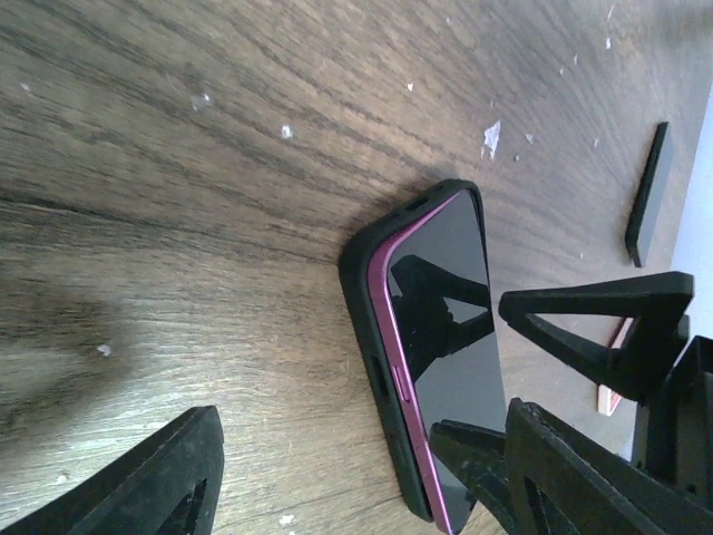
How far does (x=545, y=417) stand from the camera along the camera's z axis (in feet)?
0.267

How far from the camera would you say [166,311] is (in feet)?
0.353

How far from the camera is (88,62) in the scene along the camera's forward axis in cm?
8.7

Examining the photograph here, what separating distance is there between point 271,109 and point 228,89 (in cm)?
1.3

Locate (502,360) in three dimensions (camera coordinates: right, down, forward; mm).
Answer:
(86, 54, 263)

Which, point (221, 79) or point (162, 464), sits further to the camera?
point (221, 79)

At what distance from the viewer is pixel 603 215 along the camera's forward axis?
0.364m

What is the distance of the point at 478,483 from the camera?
0.497 feet

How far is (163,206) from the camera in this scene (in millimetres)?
103

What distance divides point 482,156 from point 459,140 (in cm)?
2.2

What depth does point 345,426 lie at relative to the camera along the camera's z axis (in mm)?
166

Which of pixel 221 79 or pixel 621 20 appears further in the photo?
pixel 621 20

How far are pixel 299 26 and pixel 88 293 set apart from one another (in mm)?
89

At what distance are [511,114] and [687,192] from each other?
664 mm

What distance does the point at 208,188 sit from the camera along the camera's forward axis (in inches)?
4.34

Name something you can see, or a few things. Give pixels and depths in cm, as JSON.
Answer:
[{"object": "case wall", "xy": [362, 284], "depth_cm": 14.4}, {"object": "dark slab", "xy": [648, 195], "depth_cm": 43.2}]

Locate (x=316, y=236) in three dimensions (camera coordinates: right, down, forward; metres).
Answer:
(-0.014, -0.011, 0.139)

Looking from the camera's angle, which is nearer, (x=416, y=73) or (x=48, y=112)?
(x=48, y=112)
